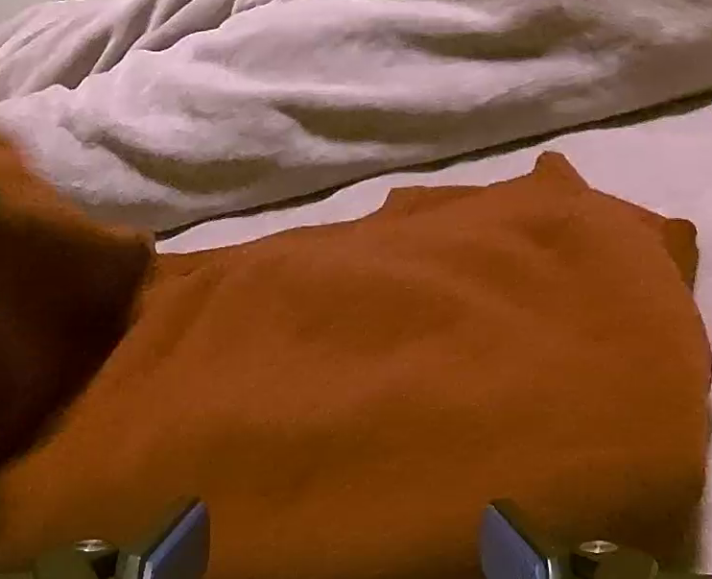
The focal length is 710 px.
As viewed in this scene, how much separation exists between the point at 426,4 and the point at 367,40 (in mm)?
47

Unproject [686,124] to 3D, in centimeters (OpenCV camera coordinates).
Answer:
(19.8, -10.2, 39.2)

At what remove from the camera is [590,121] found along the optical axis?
431mm

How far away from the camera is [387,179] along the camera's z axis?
453 mm

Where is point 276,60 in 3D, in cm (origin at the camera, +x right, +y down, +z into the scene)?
(-5.4, -15.9, 47.8)

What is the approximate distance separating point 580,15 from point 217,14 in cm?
33.6

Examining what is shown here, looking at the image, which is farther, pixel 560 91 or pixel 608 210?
pixel 560 91

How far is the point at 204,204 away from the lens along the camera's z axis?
0.487m

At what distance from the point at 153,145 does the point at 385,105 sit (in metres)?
0.167

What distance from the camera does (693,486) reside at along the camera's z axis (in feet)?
0.542

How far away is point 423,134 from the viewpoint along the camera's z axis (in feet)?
1.458

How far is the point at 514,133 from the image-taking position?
434mm

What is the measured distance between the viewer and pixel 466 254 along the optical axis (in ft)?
0.997

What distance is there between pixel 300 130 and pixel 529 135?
147 mm

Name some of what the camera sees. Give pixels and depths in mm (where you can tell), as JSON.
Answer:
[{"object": "rust-orange garment", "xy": [382, 369]}, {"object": "rolled lilac duvet", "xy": [430, 13], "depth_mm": 449}]

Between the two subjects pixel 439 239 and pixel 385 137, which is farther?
pixel 385 137

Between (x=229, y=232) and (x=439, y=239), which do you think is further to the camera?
(x=229, y=232)

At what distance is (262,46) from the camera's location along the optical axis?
48.7 centimetres
